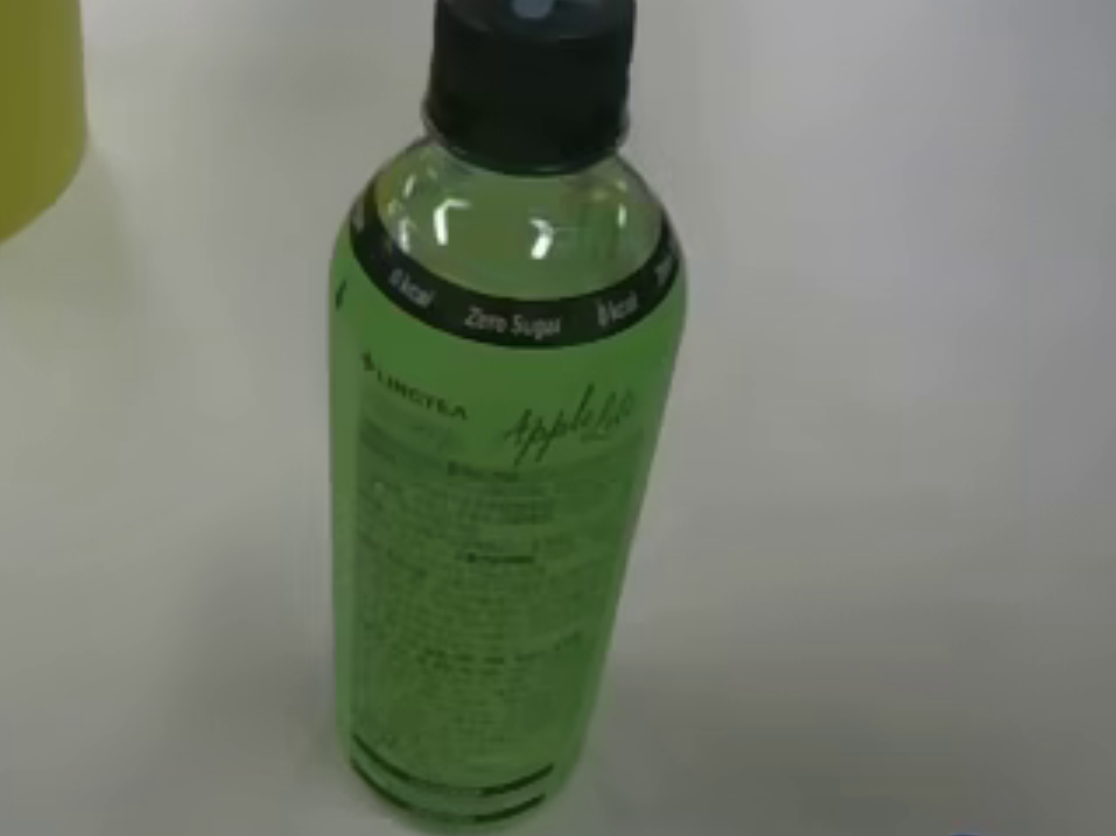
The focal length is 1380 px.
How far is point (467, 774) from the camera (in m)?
0.31
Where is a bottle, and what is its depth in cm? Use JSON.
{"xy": [502, 330], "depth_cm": 21.7}
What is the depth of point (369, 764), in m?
0.33
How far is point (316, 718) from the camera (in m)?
0.35
